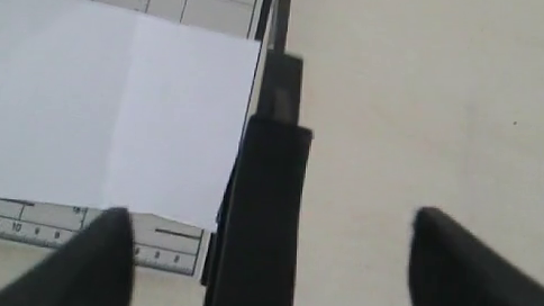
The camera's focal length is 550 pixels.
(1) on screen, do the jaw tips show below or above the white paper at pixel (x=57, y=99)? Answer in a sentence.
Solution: In the image, the jaw tips are below the white paper at pixel (x=57, y=99).
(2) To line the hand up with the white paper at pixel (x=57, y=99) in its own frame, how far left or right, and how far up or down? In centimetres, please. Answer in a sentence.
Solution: The in-plane displacement from the gripper axis to the white paper at pixel (x=57, y=99) amounts to 11 cm to the left and 3 cm down.
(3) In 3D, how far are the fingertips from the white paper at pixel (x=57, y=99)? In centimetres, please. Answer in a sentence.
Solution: The gap from the gripper tips to the white paper at pixel (x=57, y=99) is around 21 cm.
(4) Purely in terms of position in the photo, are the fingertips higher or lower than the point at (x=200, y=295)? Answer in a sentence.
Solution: The fingertips are higher in the photo.
